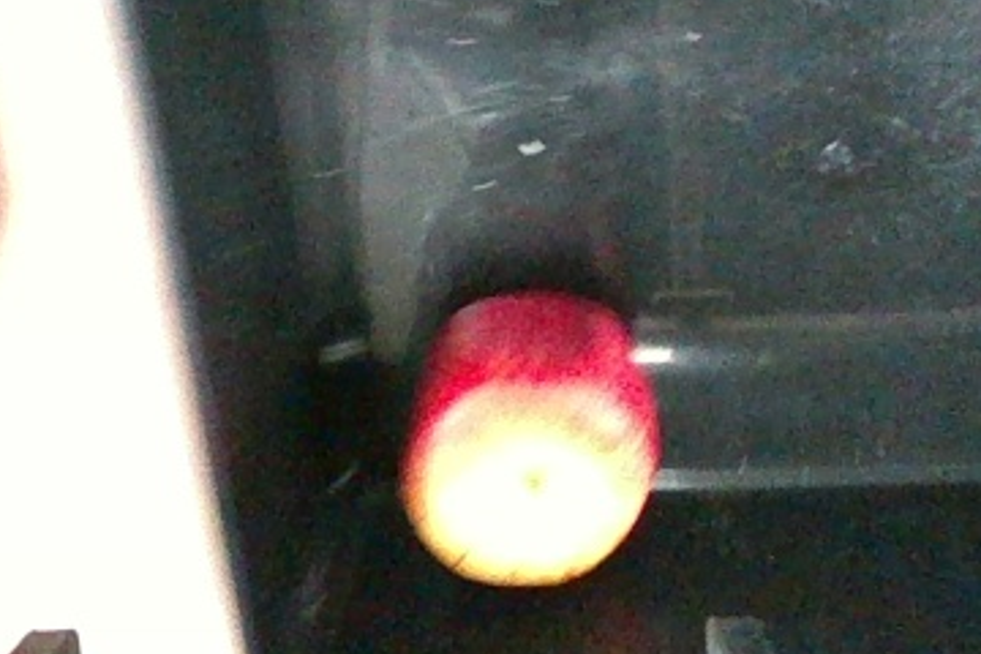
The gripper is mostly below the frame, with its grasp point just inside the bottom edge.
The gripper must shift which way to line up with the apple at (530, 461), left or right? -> right
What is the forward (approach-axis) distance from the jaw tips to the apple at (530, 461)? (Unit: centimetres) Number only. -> 10.6
